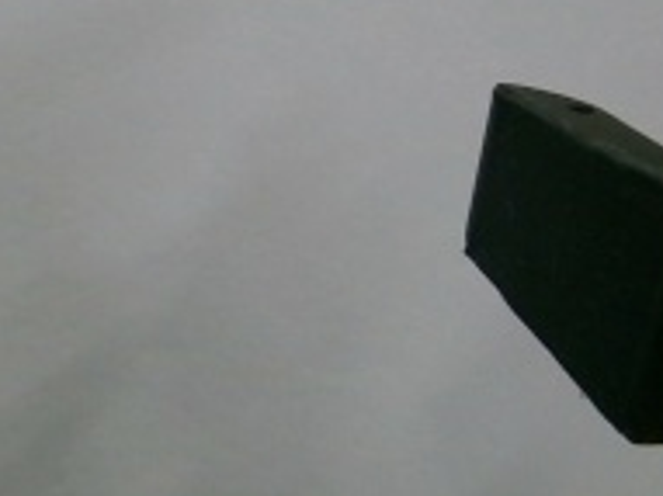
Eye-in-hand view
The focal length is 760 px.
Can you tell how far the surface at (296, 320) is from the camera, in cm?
16.3cm
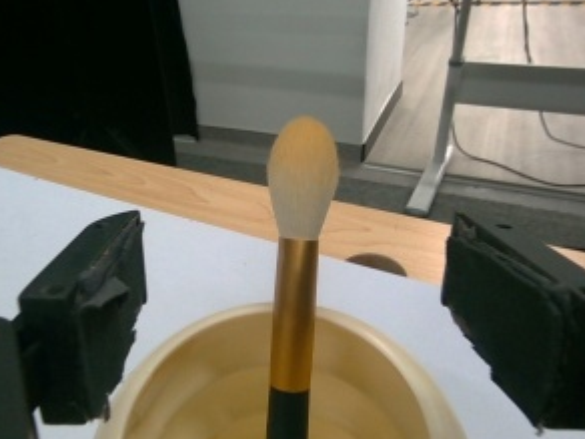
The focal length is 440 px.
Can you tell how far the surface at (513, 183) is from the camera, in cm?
165.1cm
